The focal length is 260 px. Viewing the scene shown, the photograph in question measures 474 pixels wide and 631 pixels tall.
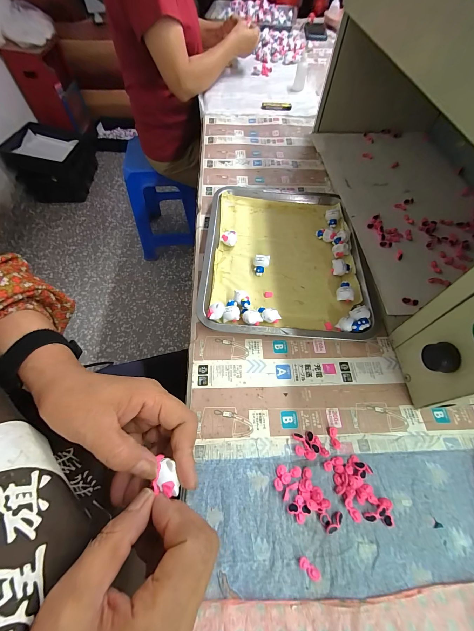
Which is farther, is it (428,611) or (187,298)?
(187,298)

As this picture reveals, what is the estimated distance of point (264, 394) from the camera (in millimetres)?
329

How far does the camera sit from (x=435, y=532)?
0.266 m

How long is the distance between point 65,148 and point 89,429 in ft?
7.228

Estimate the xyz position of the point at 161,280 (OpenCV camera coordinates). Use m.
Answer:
(-0.387, -0.179, 1.331)

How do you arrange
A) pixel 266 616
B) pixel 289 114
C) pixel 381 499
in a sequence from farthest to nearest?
pixel 289 114
pixel 381 499
pixel 266 616

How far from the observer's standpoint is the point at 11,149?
1.377m

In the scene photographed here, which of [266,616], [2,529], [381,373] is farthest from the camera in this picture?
[381,373]

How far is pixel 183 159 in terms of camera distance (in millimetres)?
950

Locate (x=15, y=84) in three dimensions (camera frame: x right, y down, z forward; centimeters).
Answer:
(-132.4, -138.2, 154.8)

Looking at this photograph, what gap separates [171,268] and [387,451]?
1273 millimetres

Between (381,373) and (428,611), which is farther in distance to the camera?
(381,373)

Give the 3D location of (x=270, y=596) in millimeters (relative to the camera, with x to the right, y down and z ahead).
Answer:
(31, 260, 240)

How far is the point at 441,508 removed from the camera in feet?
0.905

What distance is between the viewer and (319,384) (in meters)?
0.340

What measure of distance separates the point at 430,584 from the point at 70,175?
2.027m

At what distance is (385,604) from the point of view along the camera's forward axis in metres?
0.238

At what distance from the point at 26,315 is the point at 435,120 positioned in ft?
2.904

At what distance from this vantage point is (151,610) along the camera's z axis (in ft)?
0.435

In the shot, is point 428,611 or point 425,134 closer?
point 428,611

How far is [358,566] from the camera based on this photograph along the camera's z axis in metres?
0.251

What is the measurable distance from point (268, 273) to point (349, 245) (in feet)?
0.501

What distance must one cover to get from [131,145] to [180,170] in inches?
10.26
